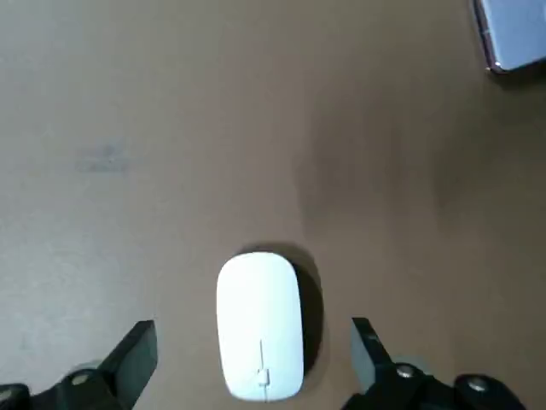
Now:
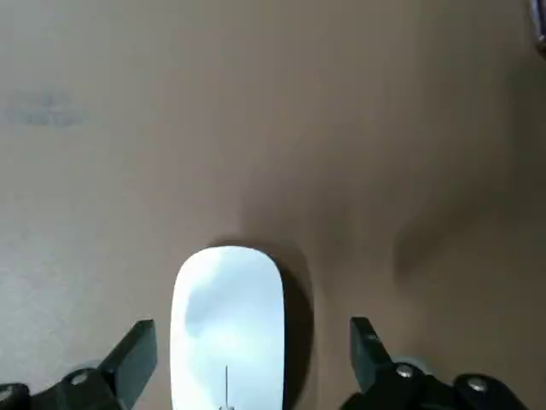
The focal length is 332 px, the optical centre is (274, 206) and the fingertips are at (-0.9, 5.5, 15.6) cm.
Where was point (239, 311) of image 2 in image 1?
[265, 303]
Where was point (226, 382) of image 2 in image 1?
[260, 353]
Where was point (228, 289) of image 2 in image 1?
[257, 286]
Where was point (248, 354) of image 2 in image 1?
[273, 335]
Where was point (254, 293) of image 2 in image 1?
[275, 289]
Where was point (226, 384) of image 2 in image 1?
[260, 355]
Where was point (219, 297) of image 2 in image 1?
[251, 292]
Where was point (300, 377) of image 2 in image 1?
[314, 353]
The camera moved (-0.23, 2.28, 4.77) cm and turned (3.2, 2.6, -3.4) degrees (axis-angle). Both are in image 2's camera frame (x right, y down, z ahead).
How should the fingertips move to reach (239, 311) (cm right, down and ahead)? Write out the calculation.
In image 1: (265, 303)
Lens distortion: small
With the camera's turn undone = (265, 303) rotated by (-3.2, -2.6, 3.4) degrees = (243, 323)
Parallax in y = 323 - 311 = 12 px
Pixels from centre = 323 - 206 = 117 px
Depth = (focal length * move down - pixels from centre * move ahead) / parallax = (332 * 2.28 - 117 * 4.77) / 12 = (756.96 - 558.09) / 12 = 198.87 / 12 = 16.6 cm
Right of the camera = (x - centre x) * depth / focal length = (239 - 274) * 16.6 / 332 = -1.8 cm
Down from the camera = (y - centre y) * depth / focal length = (311 - 206) * 16.6 / 332 = 5.3 cm
Offset = (right, down, depth) - fingertips = (-1.8, 5.3, 16.6) - (-0.9, 5.5, 15.6) = (-0.9, -0.2, 1.0) cm
Between the fingers? maybe
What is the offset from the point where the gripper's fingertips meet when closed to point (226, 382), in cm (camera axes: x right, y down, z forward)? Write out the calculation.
In image 1: (260, 353)
Lens distortion: small
With the camera's turn undone = (260, 353) rotated by (-3.2, -2.6, 3.4) degrees = (235, 375)
Parallax in x = 235 - 226 = 9 px, too small to triangulate
Depth ~ 16.4 cm
Right of the camera = (x - centre x) * depth / focal length = (226 - 274) * 16.4 / 332 = -2.4 cm
Down from the camera = (y - centre y) * depth / focal length = (382 - 206) * 16.4 / 332 = 8.7 cm
Offset = (right, down, depth) - fingertips = (-2.4, 8.7, 16.4) - (-0.9, 5.5, 15.6) = (-1.5, 3.2, 0.8) cm
Between the fingers? no
